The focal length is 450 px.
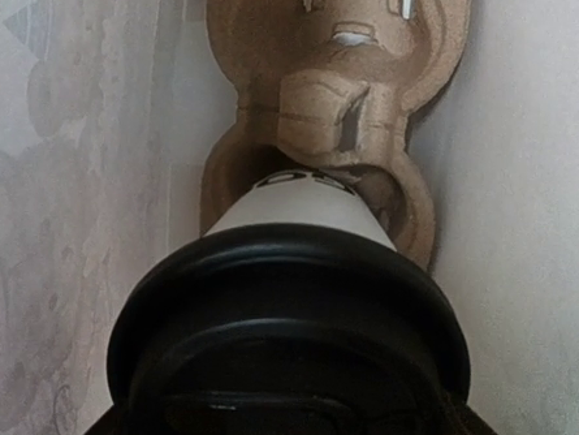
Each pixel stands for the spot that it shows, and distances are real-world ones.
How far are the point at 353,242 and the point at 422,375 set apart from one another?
0.096 ft

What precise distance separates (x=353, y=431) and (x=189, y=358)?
0.04 meters

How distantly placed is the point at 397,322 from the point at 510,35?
0.14 m

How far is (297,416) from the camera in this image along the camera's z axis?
0.269 ft

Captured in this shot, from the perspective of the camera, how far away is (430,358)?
8.5 centimetres

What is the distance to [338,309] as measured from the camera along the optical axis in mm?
80

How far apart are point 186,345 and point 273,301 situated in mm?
18

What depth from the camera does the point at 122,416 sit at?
0.269ft

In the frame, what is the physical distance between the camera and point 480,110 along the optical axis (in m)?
0.18

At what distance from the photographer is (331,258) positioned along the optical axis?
3.28 inches

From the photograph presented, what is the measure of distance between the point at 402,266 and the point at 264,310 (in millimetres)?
29

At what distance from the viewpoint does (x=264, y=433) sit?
84 millimetres

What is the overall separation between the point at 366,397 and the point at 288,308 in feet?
0.08

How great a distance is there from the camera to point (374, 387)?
0.263 ft

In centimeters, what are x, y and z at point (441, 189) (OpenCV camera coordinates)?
(7.1, -1.2, 20.0)

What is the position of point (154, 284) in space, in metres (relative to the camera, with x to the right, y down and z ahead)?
(-0.027, 0.014, 0.087)

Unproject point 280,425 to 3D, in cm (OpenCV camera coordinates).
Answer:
(-0.2, 4.2, 8.3)

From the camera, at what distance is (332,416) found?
0.08 metres
